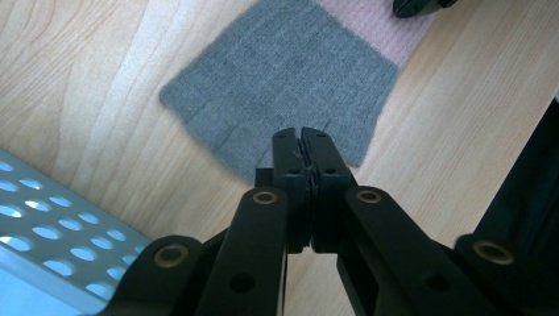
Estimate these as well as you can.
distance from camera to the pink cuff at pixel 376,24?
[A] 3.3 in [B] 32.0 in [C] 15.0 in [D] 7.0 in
[D]
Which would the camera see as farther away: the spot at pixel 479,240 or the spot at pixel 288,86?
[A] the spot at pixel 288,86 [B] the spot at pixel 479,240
[A]
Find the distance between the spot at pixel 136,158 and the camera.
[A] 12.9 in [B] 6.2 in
[B]
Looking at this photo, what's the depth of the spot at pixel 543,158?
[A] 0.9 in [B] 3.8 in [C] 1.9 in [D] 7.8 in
[D]
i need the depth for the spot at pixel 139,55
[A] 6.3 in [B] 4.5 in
[A]
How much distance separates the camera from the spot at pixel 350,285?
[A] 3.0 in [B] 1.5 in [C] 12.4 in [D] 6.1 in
[A]
